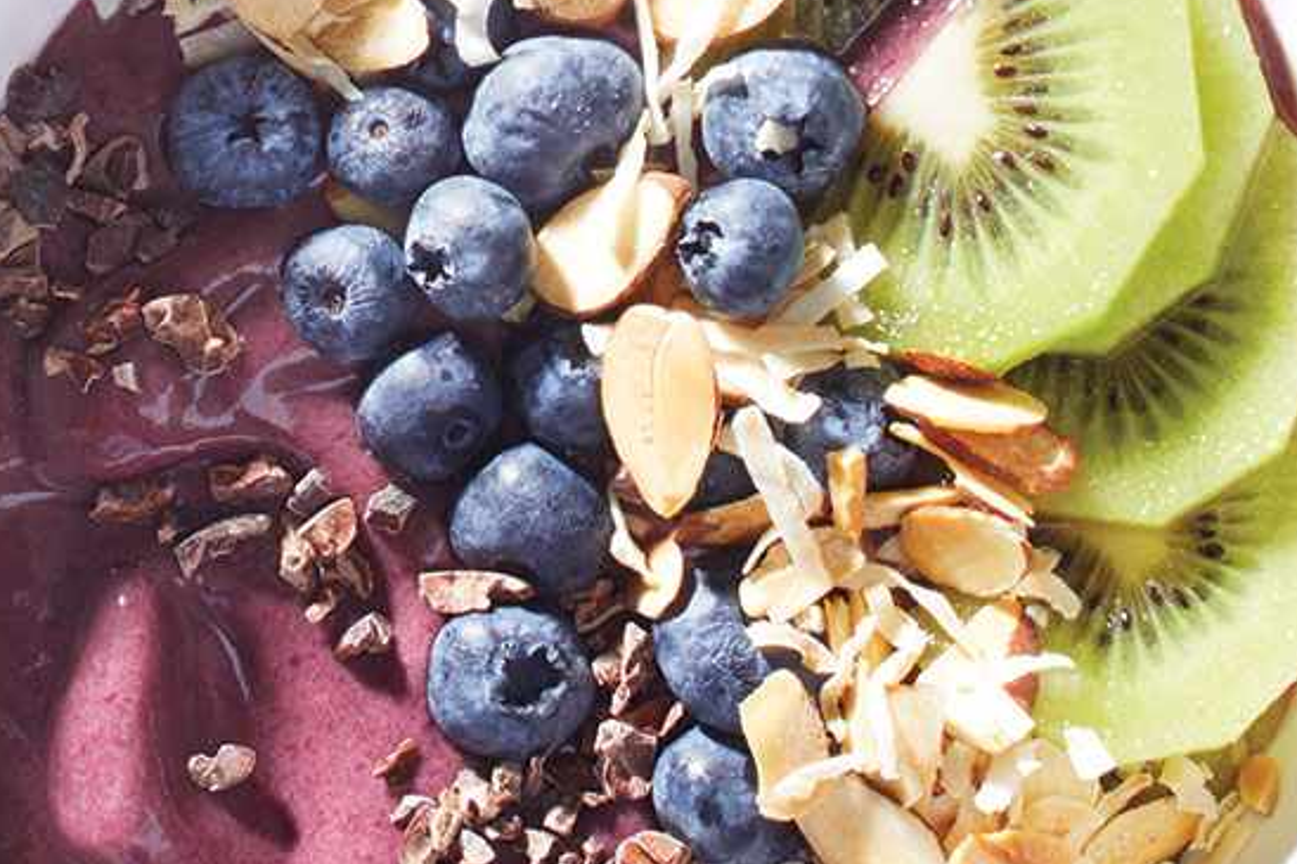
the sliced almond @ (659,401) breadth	0.4 inches
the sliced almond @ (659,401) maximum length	0.7 inches
